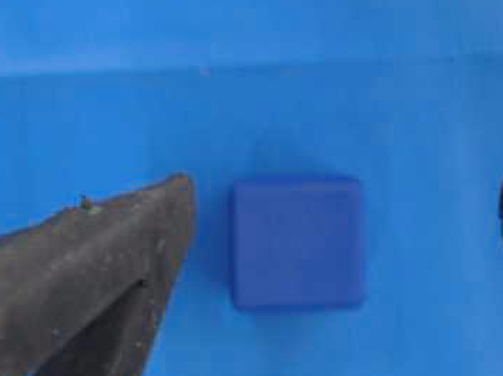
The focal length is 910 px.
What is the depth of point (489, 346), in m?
0.311
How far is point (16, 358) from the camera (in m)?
0.098
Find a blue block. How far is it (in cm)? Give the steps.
Location: (298, 242)
Edge pixels: (229, 244), (364, 242)
Span in pixels = √((364 - 229)² + (244 - 242)²) = 135 px
True span ≈ 4.0 cm
Depth = focal length · true span / span in pixels = 910 · 4.0 / 135 = 27.0 cm
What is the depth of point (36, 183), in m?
0.304
